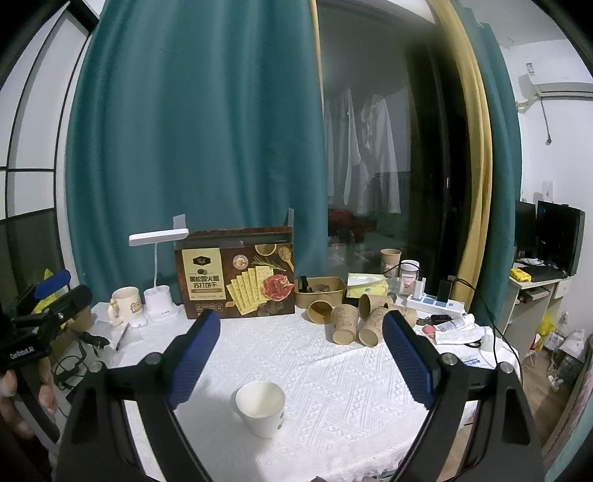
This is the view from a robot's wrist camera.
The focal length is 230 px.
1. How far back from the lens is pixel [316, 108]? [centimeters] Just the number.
57
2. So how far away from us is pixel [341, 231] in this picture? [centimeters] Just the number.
125
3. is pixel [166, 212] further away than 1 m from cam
No.
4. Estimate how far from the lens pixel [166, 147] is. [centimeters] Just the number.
56
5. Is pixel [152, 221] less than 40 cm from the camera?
No.
